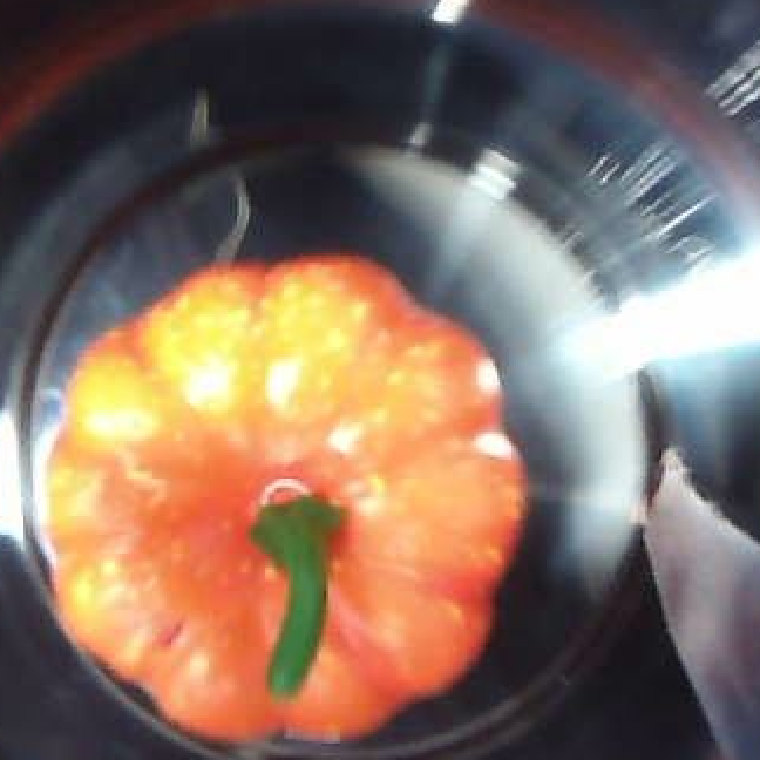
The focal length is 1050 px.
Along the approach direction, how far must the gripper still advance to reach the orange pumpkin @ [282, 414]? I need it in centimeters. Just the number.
2.3

